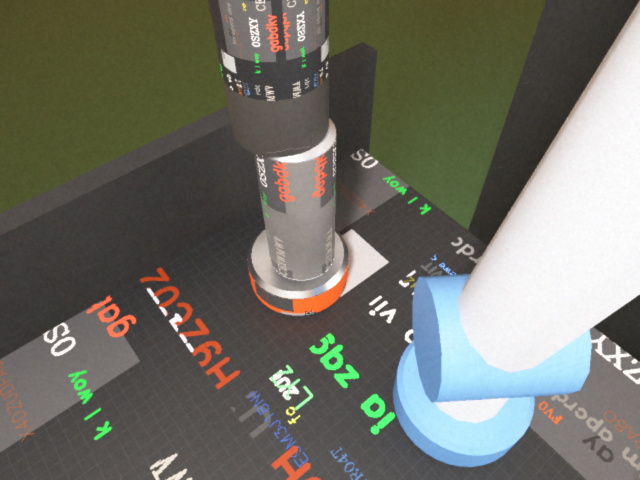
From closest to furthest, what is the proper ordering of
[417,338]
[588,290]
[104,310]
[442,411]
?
[588,290] < [417,338] < [442,411] < [104,310]

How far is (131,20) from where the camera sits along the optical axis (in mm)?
2160

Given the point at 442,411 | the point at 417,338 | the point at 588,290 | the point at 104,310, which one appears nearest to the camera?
the point at 588,290

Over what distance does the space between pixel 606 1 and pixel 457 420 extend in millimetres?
536

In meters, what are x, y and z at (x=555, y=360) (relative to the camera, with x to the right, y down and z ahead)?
(0.121, 0.062, 0.261)

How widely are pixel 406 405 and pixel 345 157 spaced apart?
0.931 ft

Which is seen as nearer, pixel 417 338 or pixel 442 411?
pixel 417 338

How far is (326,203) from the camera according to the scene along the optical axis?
1.123 ft

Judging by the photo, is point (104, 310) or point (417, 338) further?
point (104, 310)

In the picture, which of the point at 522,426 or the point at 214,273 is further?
the point at 214,273

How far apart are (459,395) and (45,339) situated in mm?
331

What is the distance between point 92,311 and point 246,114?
0.251m

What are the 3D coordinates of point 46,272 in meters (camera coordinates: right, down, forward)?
(-0.205, 0.024, 0.380)

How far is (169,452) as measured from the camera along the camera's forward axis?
357 millimetres

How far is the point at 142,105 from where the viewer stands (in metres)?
1.793

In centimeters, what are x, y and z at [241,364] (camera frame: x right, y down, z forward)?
(-6.2, 9.8, 39.8)

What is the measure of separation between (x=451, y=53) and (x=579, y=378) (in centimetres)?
191.8

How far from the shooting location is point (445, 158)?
160.2cm

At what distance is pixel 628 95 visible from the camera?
0.118m

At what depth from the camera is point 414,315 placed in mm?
321

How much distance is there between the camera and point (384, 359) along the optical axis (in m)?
0.399

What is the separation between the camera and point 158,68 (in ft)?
6.346

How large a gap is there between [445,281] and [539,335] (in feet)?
0.245
